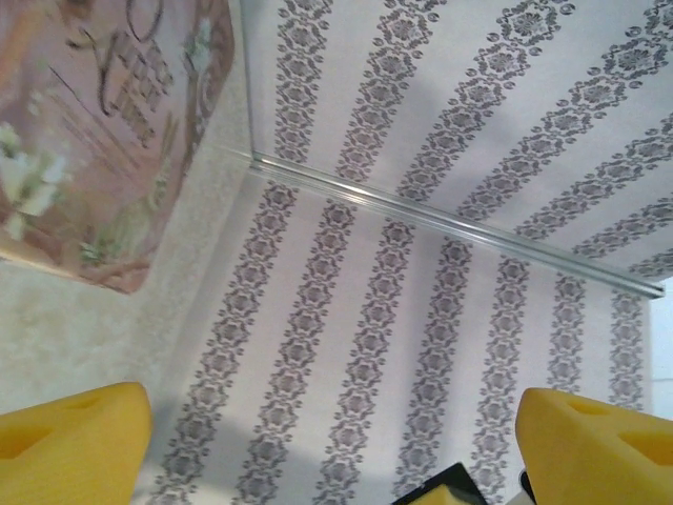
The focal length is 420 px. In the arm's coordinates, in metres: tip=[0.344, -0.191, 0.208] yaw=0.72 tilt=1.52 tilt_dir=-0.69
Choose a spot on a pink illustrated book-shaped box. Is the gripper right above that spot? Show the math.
Pink illustrated book-shaped box: pixel (110, 83)
Where the gripper would land: left of the picture
Gap right in the picture: about 0.049 m
Gap up in the picture: about -0.087 m
Picture right, in the arm's axes = (cos(yaw), sin(yaw)) = (cos(0.72), sin(0.72)) = (0.752, 0.659)
Picture up, in the arm's axes = (-sin(yaw), cos(yaw)) = (-0.659, 0.752)
Move = gap right * picture right + gap up * picture up = 0.049 * (0.752, 0.659) + (-0.087) * (-0.659, 0.752) = (0.094, -0.033) m
New position = tip + move = (0.344, -0.191) + (0.094, -0.033) = (0.438, -0.224) m
Distance to move = sqrt(0.094^2 + (-0.033)^2) = 0.100 m
Lined up (within 0.02 m)? 0.100 >= 0.02, so no
